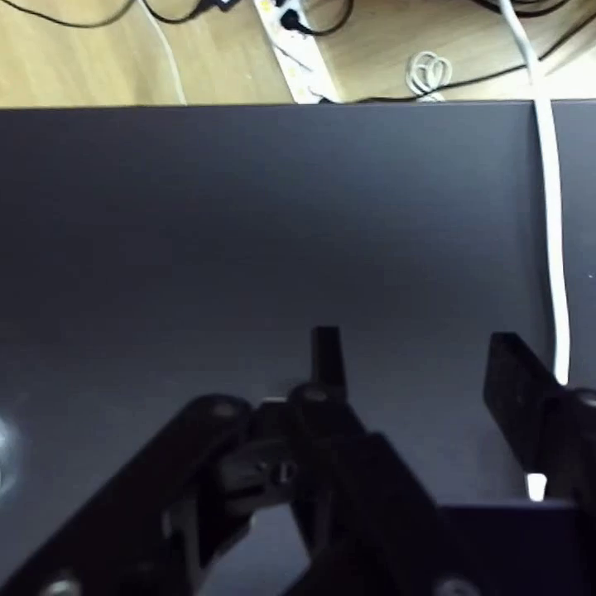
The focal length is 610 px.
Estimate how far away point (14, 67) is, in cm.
138.4
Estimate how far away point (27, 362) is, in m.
0.60
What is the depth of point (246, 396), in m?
0.57
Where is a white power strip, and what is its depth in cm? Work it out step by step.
Location: (295, 46)
Edge pixels: (277, 58), (316, 42)
Size in pixels = sqrt((316 - 277)^2 + (58 - 42)^2) = 42 px
True size ≈ 8.3 cm
Depth = focal length * true size / size in pixels = 610 * 8.3 / 42 = 120.5 cm
